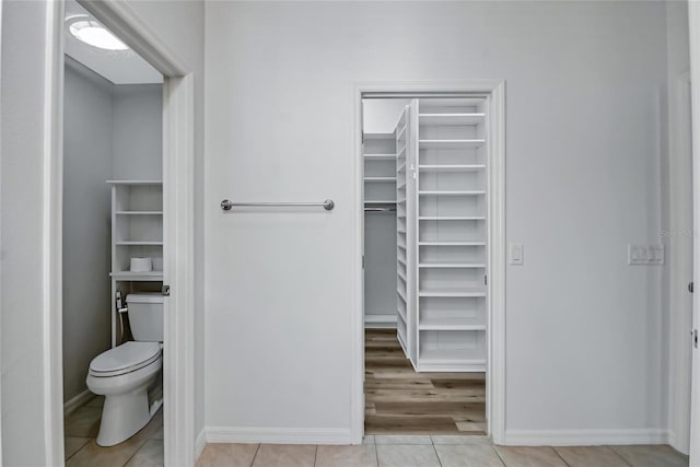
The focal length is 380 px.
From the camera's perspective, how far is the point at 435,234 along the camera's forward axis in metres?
3.61

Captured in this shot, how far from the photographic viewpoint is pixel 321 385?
2.20m

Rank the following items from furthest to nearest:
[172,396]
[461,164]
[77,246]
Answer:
[461,164] > [77,246] > [172,396]

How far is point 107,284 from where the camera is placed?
296 cm

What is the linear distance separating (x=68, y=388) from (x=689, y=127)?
4.10 m

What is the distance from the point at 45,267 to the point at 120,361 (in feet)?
4.70

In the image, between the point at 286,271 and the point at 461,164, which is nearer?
the point at 286,271

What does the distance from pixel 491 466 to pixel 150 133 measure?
3.27 m

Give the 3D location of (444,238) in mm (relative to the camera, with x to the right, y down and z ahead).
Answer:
(891, 51, 3611)

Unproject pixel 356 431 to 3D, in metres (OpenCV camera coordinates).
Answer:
(0.03, 1.12, 2.18)

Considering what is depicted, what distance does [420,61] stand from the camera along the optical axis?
220 centimetres

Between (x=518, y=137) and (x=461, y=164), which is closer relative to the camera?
(x=518, y=137)

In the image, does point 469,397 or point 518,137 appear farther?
point 469,397

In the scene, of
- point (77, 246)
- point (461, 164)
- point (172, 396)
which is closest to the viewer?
point (172, 396)

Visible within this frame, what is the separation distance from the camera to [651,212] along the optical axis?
220cm

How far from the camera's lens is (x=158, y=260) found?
118 inches

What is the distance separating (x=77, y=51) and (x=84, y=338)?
197 centimetres

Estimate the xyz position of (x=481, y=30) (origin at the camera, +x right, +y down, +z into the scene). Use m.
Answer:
(0.75, -1.16, 2.19)

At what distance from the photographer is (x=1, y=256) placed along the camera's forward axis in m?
0.88

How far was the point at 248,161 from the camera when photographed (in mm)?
2215

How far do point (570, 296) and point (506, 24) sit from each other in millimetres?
1598

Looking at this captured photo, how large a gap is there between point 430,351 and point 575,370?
1.44 meters

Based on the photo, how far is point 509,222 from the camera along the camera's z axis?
2.19 metres
